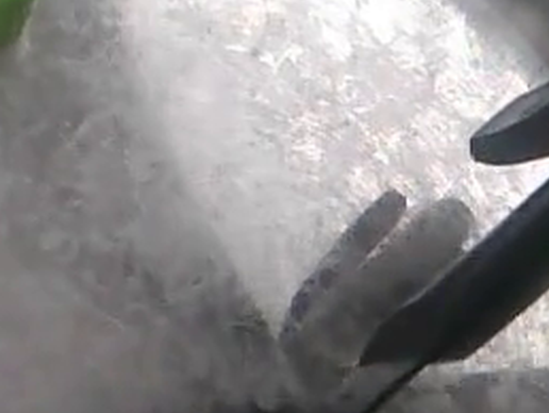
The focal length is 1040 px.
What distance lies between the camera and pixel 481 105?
0.239m

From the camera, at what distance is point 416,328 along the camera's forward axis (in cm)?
17.2

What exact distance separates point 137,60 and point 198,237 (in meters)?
0.037

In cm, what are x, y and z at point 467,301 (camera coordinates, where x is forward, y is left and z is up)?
(16.7, -3.0, -1.5)

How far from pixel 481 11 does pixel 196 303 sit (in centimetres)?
11.5

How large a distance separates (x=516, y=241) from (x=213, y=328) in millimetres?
53

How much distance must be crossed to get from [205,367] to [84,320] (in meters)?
0.022

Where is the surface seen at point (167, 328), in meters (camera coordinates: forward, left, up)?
(0.176, 0.018, -0.021)

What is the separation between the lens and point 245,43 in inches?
8.35

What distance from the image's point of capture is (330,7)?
0.750 ft

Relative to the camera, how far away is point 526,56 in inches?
10.02

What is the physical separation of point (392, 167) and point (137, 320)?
7.0 centimetres

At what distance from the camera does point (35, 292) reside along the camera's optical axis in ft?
0.550

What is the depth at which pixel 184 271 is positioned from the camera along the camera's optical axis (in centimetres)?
18.3

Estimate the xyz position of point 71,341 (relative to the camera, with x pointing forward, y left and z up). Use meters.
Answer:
(0.167, 0.033, -0.022)

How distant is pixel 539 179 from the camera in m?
0.237

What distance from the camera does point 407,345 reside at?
6.86 inches

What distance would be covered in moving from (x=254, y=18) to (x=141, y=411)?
0.289ft
